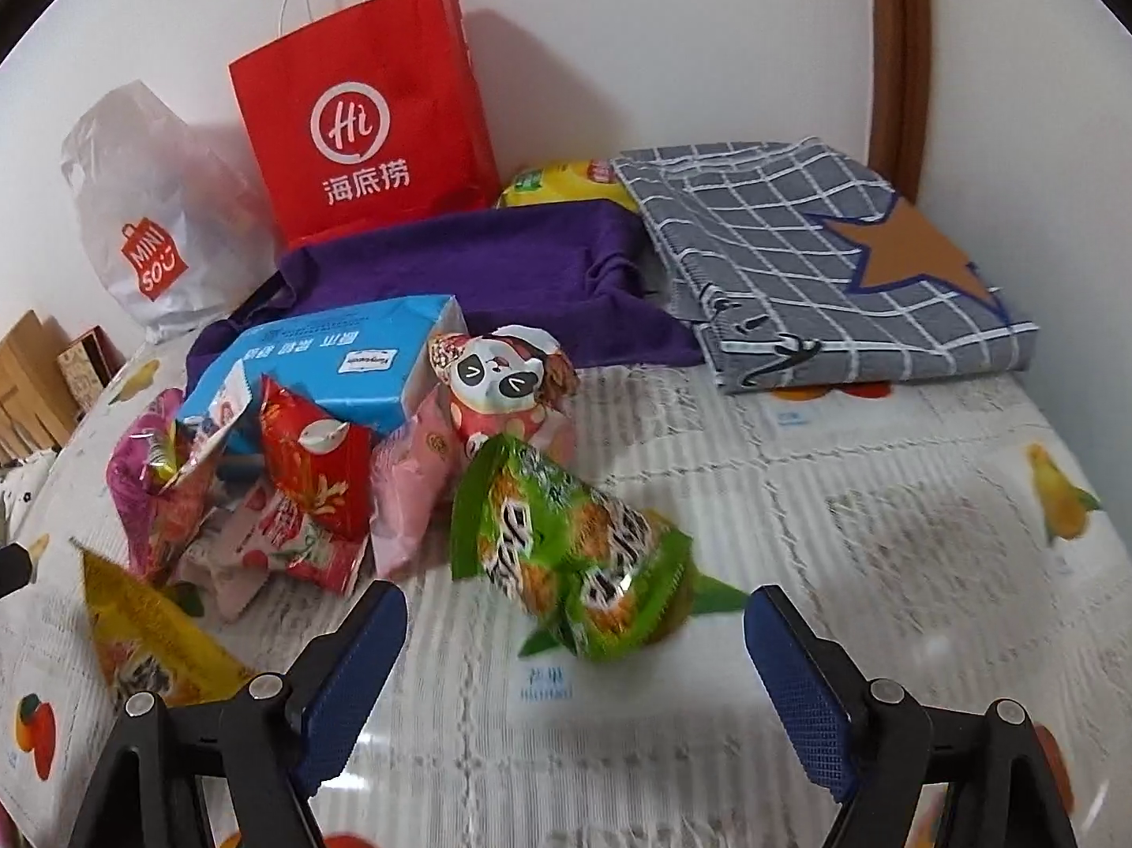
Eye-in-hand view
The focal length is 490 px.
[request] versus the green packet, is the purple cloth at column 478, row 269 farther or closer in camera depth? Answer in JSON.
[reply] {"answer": "farther"}
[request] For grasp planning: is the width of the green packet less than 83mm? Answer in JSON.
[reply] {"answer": true}
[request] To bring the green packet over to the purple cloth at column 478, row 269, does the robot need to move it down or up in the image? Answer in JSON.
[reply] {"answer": "up"}
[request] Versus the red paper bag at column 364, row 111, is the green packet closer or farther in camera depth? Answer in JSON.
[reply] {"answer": "closer"}
